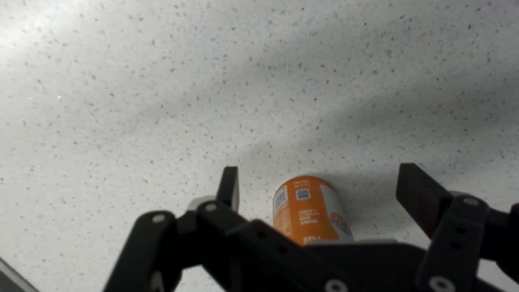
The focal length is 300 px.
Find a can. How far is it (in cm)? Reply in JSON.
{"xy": [309, 220], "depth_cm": 19.6}
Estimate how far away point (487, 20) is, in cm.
19.5
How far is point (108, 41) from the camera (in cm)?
20.4
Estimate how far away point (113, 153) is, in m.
0.242
